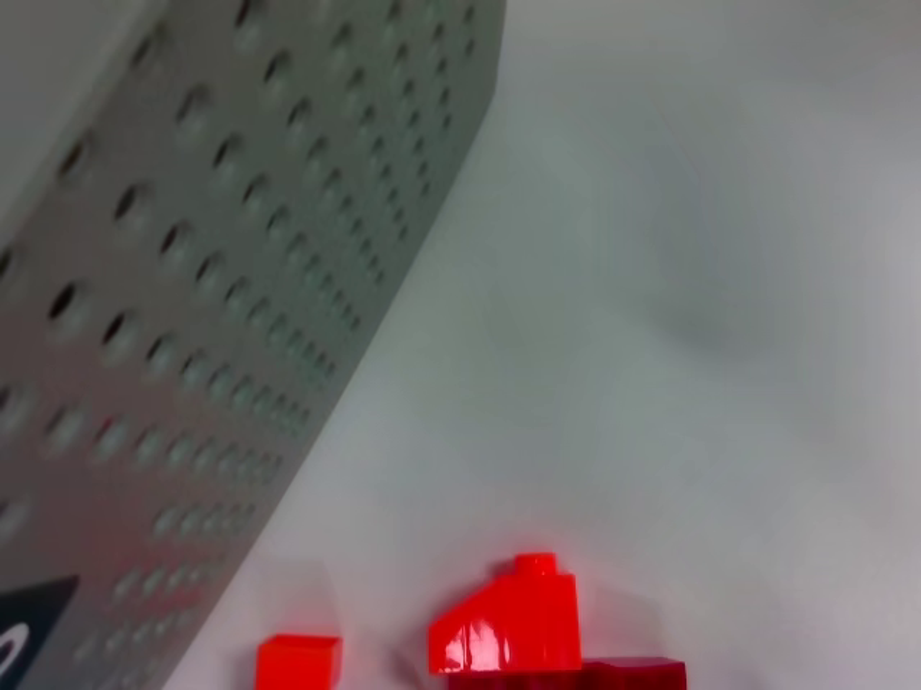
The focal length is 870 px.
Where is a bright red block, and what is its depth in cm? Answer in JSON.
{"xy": [292, 661], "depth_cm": 18.2}
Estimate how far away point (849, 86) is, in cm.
21.3
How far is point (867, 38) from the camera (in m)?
0.215
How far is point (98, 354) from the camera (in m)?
0.085
